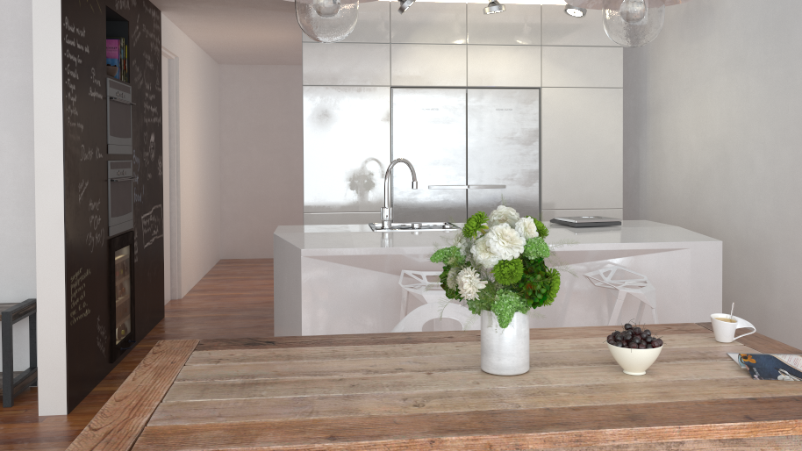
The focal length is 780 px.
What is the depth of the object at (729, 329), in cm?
240.7
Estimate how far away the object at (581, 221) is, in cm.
459.0
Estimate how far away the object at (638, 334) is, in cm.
206.3
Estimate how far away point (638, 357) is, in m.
2.025
